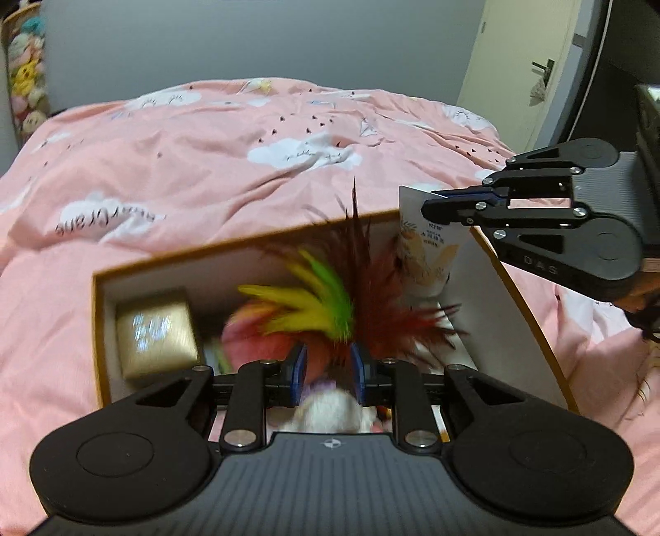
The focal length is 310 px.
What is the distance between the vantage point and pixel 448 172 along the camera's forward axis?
632 millimetres

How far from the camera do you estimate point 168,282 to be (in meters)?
0.194

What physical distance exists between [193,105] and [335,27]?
1.442 m

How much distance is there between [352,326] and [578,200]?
0.169 meters

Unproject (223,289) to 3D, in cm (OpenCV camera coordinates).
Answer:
(-8.3, 1.1, 22.6)

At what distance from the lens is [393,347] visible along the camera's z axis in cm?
22.0

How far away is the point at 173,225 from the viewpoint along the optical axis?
0.341 metres

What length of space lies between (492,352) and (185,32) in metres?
2.011

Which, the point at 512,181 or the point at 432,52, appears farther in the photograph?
the point at 432,52

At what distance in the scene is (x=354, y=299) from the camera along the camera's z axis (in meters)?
0.221

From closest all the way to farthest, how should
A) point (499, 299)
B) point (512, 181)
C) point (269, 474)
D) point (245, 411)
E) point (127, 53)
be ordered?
point (269, 474), point (245, 411), point (512, 181), point (499, 299), point (127, 53)

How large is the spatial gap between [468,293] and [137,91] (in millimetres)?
2017

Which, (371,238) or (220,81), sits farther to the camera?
(220,81)

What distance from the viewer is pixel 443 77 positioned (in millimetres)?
2001

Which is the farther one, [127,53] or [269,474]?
[127,53]

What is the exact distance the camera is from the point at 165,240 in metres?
0.327

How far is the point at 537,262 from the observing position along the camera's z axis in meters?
0.128

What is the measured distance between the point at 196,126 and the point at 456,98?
2.514m

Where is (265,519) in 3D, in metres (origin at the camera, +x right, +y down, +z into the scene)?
(-0.011, 0.041, 0.039)

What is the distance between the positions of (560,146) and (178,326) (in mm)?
292

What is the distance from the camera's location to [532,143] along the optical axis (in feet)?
5.536

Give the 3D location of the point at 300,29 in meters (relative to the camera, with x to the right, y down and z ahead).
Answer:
(-0.198, -1.518, 1.442)

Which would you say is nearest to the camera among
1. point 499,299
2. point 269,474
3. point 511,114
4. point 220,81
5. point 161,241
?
point 269,474
